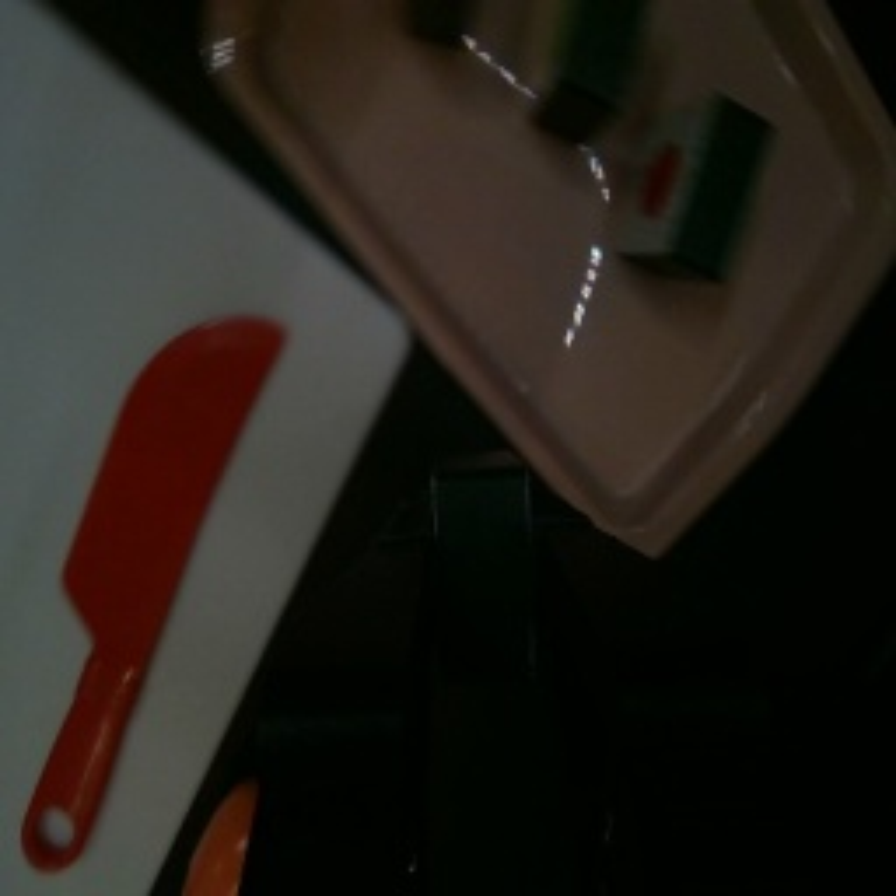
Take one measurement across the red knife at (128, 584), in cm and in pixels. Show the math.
Physical size ≈ 4.2 cm
Opposite edges: (68, 561), (169, 601)
Size in pixels = √((169 − 68)² + (601 − 561)²) = 109 px
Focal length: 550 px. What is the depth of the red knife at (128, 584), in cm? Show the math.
Distance from the camera = focal length × physical size / size in pixels = 550 × 4.2 / 109 = 21.2 cm
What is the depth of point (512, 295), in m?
0.195
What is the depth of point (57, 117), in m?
0.182
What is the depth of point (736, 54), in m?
0.181
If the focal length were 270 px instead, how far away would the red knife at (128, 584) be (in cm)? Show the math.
Distance from the camera = focal length × physical size / size in pixels = 270 × 4.2 / 109 = 10.4 cm
